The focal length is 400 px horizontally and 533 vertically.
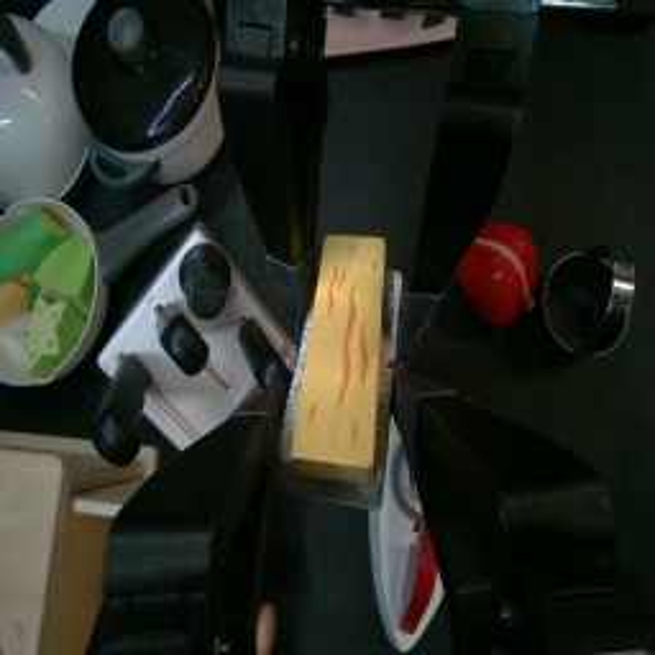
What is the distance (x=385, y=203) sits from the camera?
345 mm

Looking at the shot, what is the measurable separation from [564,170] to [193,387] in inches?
12.64

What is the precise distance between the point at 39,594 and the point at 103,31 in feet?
0.96

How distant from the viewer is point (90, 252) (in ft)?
1.05

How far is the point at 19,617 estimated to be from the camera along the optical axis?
20.5 centimetres

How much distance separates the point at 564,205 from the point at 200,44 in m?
0.31

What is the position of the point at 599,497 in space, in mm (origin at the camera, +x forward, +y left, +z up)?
(73, -50, -23)

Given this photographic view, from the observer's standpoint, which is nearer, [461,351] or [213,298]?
[213,298]

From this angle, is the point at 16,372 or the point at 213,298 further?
the point at 16,372

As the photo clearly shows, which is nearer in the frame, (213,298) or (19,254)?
(213,298)

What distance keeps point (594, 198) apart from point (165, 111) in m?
0.35

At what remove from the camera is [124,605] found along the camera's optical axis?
0.07m

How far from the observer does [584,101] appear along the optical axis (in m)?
0.34

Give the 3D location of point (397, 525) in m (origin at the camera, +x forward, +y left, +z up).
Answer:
(0.273, -0.047, -0.100)

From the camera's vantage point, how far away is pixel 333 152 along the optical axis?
356mm

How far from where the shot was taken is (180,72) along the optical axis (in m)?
0.30

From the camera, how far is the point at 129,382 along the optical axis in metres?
0.17
